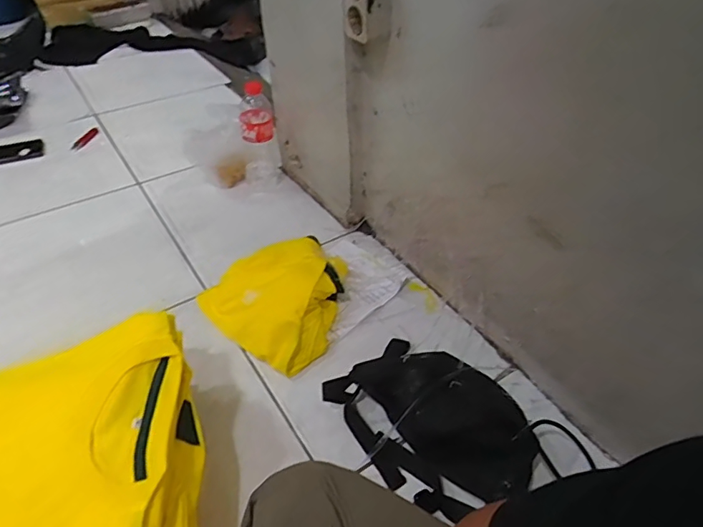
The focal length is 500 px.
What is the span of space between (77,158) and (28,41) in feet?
2.895

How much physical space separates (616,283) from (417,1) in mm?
427

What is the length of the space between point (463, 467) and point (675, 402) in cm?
25.8

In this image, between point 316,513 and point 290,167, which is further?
point 290,167

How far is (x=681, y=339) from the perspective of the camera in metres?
0.548

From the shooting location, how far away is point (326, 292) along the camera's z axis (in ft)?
2.600

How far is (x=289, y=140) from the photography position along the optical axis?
1072 millimetres

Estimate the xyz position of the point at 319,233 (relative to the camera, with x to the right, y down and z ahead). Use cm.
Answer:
(-6.4, -6.0, 100.3)

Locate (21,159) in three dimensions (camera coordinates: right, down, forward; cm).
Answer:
(-82.4, -26.0, 124.1)

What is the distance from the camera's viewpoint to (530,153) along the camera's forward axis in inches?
21.34

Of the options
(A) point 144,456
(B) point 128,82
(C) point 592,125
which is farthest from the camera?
(B) point 128,82

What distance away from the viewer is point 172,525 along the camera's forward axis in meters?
0.459

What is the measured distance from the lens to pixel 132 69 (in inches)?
67.99

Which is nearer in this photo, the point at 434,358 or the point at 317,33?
the point at 434,358

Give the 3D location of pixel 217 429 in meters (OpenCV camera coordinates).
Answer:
(-0.181, 0.224, 0.673)

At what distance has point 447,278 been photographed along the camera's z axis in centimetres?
81.9

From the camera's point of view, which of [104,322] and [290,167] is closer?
[104,322]

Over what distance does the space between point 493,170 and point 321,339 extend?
1.163 feet

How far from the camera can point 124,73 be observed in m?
1.702

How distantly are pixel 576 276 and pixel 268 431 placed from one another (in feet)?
1.457

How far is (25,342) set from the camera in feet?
2.602

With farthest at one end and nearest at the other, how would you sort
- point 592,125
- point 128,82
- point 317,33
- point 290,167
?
1. point 128,82
2. point 290,167
3. point 317,33
4. point 592,125

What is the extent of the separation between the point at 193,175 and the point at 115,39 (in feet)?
3.918
